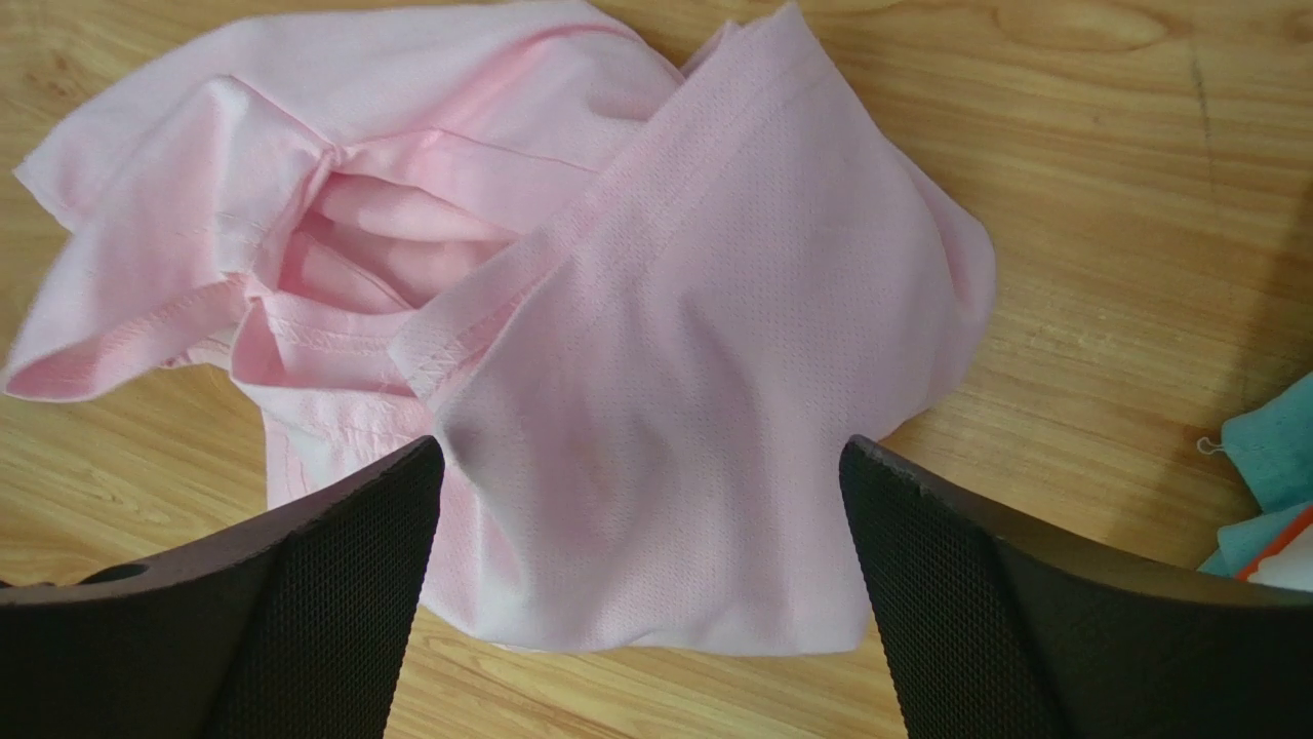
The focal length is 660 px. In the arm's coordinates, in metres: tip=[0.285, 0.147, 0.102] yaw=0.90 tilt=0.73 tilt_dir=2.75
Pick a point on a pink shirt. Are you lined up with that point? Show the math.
Pink shirt: at (663, 385)
Going straight down, the gripper lands at: (659, 427)
Gap right in the image ≈ 0.001 m
Gap up in the image ≈ 0.010 m
Image right, in the arm's axes = (cos(yaw), sin(yaw)) = (cos(0.90), sin(0.90)) = (0.622, 0.783)
Image up, in the arm's axes = (-sin(yaw), cos(yaw)) = (-0.783, 0.622)
Move = gap right * image right + gap up * image up = 0.001 * (0.622, 0.783) + 0.010 * (-0.783, 0.622) = (-0.007, 0.007) m
Goal = tip + move = (0.285, 0.147) + (-0.007, 0.007) = (0.278, 0.154) m
Distance to move = sqrt((-0.007)^2 + 0.007^2) = 0.010 m
Lined up (within 0.02 m)? 0.010 < 0.02, so yes
